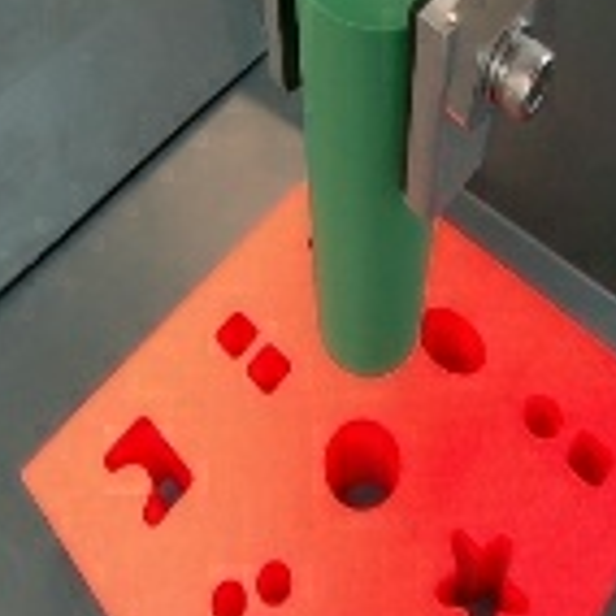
> how far apart the surface at (470, 553) and the surface at (140, 206)
Give it in mm. A rough figure will do. Format: JSON
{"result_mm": 289}
> What distance is the surface at (140, 561) from the camera at in mm? A rough figure will do. Format: JSON
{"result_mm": 306}
> Between the surface at (262, 496) and the surface at (435, 431), what's the distance in mm? A rough figure will do. Format: JSON
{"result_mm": 84}
> how far behind the surface at (470, 553), depth-wise, is the surface at (140, 206) in mm? A rough figure will do. Format: JSON
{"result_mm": 173}
